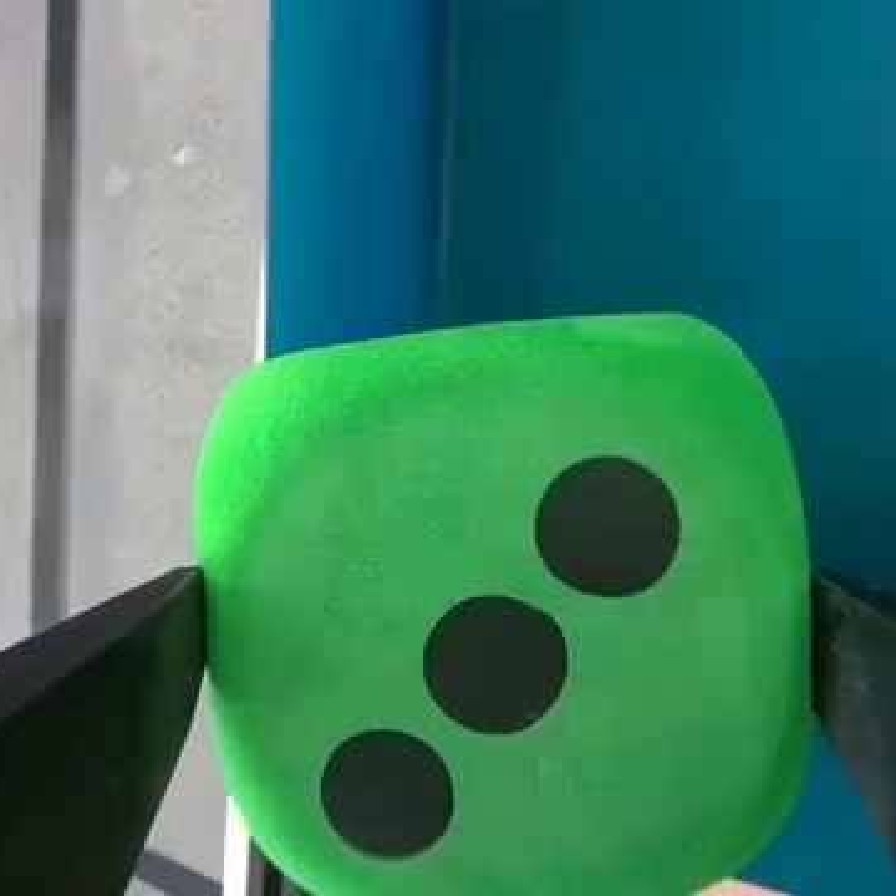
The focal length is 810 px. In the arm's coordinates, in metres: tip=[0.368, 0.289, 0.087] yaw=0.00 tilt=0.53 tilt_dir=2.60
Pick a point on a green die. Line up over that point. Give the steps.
Green die: at (504, 521)
Spot straight below the gripper: (504, 595)
Offset right in the image ≈ 0.004 m
Offset up in the image ≈ 0.012 m
Image right, in the arm's axes = (cos(yaw), sin(yaw)) = (cos(0.00), sin(0.00)) = (1.000, 0.000)
Image up, in the arm's axes = (-sin(yaw), cos(yaw)) = (0.000, 1.000)
Move = offset right × image right + offset up × image up = 0.004 × (1.000, 0.000) + 0.012 × (0.000, 1.000) = (0.004, 0.012) m
New position = tip + move = (0.368, 0.289) + (0.004, 0.012) = (0.372, 0.301) m
Distance to move = √(0.004² + 0.012²) = 0.013 m
Lined up already (within 0.02 m)? 0.013 < 0.02, so yes
